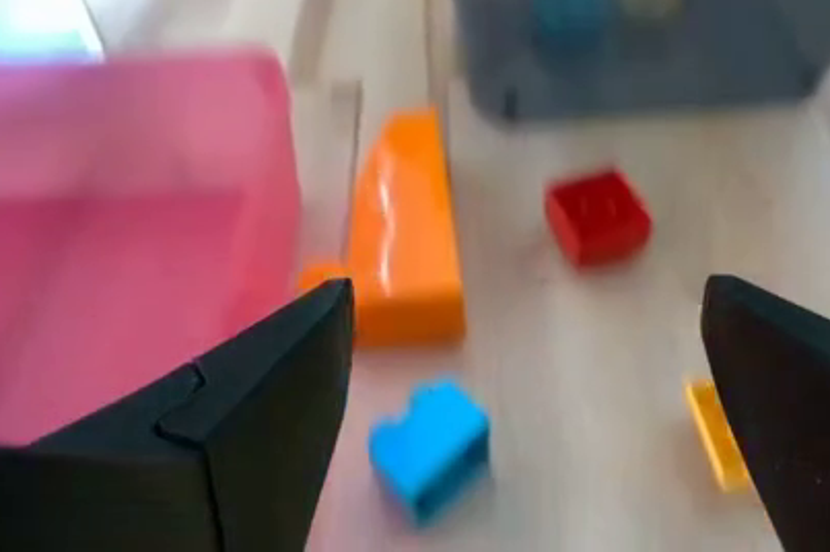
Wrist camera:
Operator: By how much should the gripper move forward to bring its tips level with the small blue brick at (429, 447)? Answer in millimeters.
Robot: Approx. 55 mm
Operator: What left-right and up-down translation of the end effector aligns it with the small blue brick at (429, 447), leaving depth alone? Answer in millimeters.
Robot: 23 mm to the left, 78 mm down
Operator: Is the orange wedge-shaped brick at (400, 266) inside 300 mm of the manipulator's finger tips? Write 1 for yes and 0 for no.
Robot: 1
